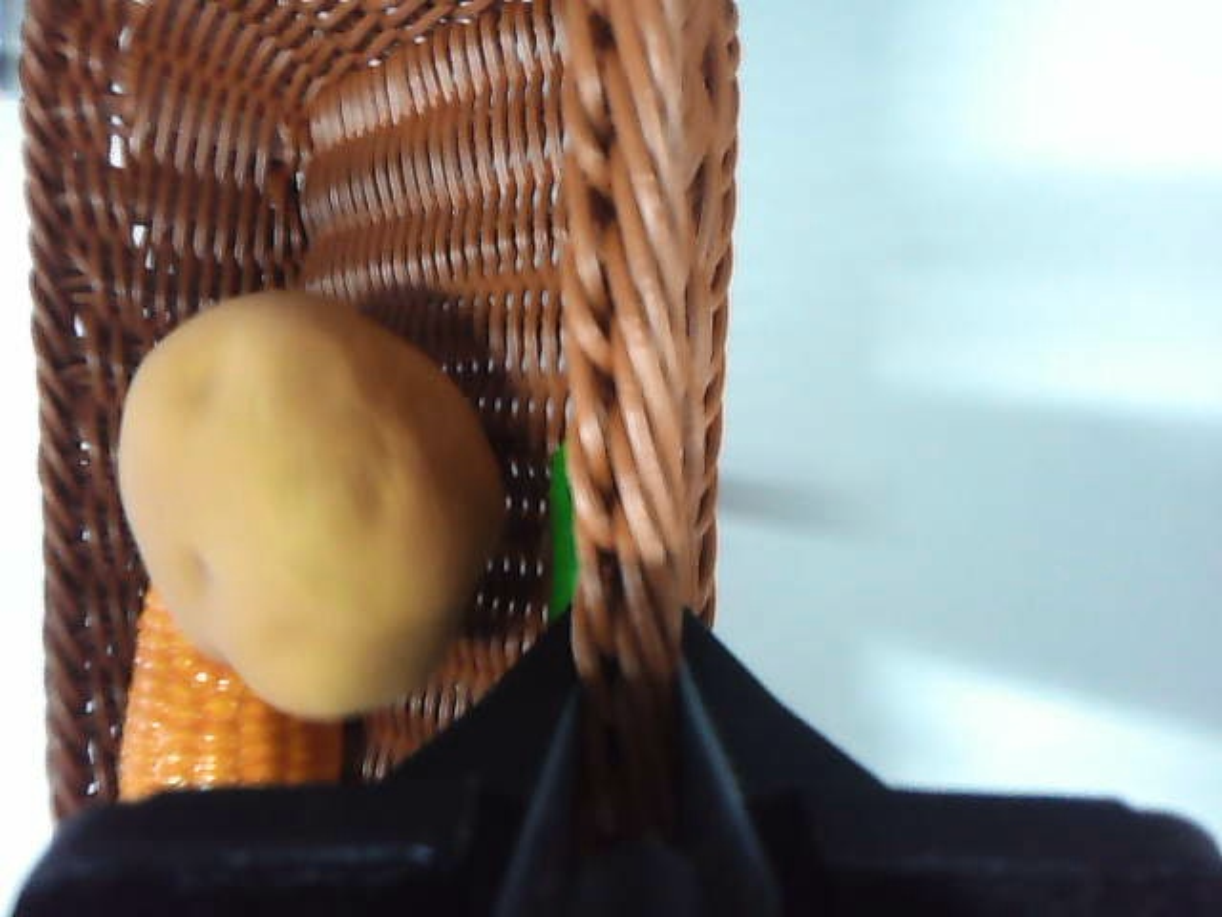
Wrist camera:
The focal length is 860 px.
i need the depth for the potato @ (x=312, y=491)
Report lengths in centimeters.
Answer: The range from the camera to the potato @ (x=312, y=491) is 14.3 cm.
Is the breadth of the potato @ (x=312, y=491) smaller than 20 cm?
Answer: yep
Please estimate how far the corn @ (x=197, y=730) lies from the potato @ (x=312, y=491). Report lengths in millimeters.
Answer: The real-world distance between the corn @ (x=197, y=730) and the potato @ (x=312, y=491) is approximately 73 mm.
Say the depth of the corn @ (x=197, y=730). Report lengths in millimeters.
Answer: The camera sees the corn @ (x=197, y=730) at a depth of 179 mm.
